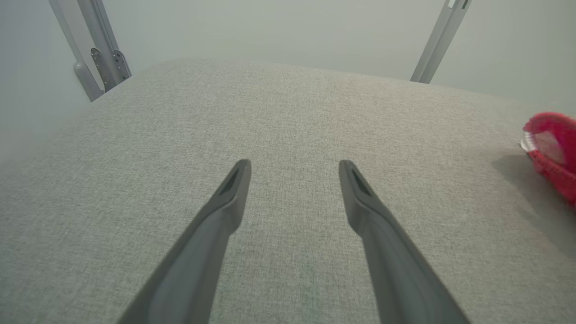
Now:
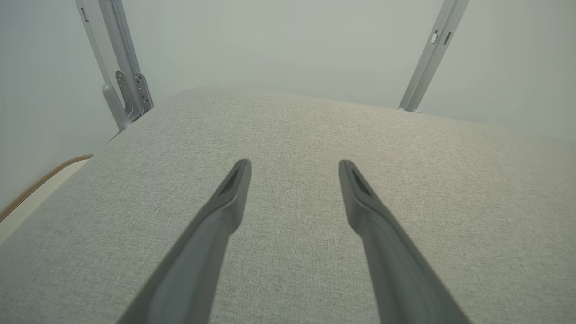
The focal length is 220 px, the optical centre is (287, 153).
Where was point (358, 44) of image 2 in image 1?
out of view
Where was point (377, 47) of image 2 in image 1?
out of view
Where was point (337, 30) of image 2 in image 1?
out of view
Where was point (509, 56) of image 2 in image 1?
out of view
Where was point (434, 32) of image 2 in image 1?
out of view
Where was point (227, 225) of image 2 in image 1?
on the gripper
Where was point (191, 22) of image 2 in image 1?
out of view
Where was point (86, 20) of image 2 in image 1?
out of view
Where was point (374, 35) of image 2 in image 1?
out of view
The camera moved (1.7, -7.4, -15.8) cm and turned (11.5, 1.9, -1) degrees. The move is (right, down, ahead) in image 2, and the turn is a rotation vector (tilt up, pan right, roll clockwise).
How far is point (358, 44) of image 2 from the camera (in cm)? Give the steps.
In image 1: out of view, so can't triangulate
Depth ~ 64.0 cm
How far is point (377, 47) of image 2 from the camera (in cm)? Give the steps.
In image 1: out of view, so can't triangulate
Depth ~ 64.0 cm
